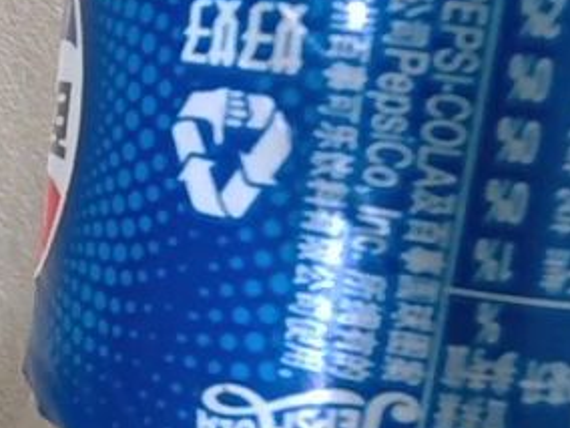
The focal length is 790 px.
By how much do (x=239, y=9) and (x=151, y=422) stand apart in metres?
0.029

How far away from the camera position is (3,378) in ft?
0.314

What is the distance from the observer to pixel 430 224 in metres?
0.052

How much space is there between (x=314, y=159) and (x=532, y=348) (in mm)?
19

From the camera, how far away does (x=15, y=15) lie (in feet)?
0.306

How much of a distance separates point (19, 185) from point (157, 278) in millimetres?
45

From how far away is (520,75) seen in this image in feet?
0.169

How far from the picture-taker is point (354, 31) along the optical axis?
0.052m

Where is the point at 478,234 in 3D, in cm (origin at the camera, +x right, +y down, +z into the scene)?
(1.3, 0.1, 5.2)

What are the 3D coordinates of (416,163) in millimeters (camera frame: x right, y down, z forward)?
(9, -3, 52)

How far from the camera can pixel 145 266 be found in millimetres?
57

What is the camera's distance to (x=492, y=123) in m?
0.052

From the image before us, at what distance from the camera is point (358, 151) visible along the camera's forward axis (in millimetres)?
52

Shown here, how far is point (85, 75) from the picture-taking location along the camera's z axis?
0.205 ft

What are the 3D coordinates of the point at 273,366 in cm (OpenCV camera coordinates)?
(-0.1, 1.0, 5.3)

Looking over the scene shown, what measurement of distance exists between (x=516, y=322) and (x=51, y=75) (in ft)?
0.210
